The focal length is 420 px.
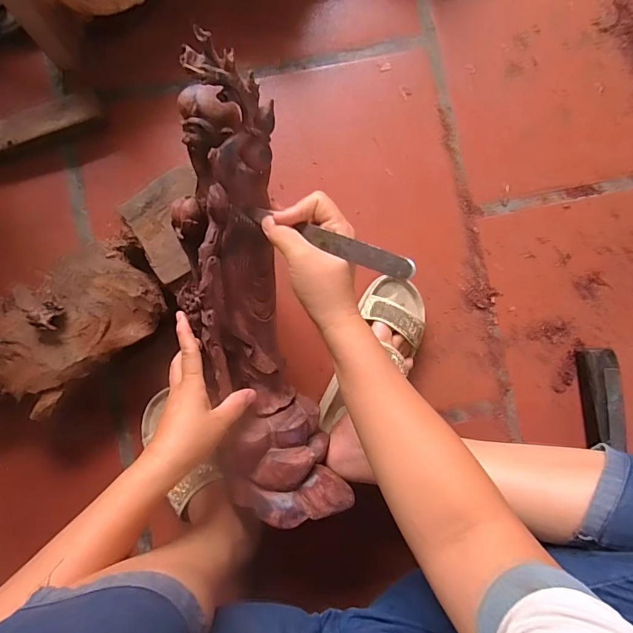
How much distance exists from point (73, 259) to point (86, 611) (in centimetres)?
36.4

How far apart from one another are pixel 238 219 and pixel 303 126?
252 mm

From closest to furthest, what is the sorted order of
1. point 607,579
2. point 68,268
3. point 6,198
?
point 607,579
point 68,268
point 6,198

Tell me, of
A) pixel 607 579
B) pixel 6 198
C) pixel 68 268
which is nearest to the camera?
pixel 607 579

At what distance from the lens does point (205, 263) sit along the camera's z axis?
380 millimetres

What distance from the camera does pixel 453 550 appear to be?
0.975ft

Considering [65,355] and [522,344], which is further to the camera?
[522,344]

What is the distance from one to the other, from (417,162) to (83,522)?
54.5 centimetres

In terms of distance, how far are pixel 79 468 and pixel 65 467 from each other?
1.7 cm

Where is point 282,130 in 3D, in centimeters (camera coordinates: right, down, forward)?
(-4.5, -25.0, 56.0)

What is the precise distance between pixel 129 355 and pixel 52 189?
0.835ft

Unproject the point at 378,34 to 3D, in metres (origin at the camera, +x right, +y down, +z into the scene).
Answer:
(0.086, -0.394, 0.580)

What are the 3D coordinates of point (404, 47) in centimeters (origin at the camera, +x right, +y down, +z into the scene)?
(12.3, -37.5, 57.9)

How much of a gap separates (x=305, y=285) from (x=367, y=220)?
0.258 m

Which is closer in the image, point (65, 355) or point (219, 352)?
point (219, 352)

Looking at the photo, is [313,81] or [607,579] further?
[313,81]

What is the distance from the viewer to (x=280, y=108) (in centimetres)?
55.9

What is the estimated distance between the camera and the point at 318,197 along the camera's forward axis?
0.353 metres

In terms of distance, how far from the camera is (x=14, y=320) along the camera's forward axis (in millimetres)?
474

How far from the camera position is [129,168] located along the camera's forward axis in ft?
1.879

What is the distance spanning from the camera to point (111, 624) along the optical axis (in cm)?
21.0

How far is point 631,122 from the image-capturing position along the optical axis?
0.572 meters

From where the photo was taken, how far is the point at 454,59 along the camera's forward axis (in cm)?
57.9
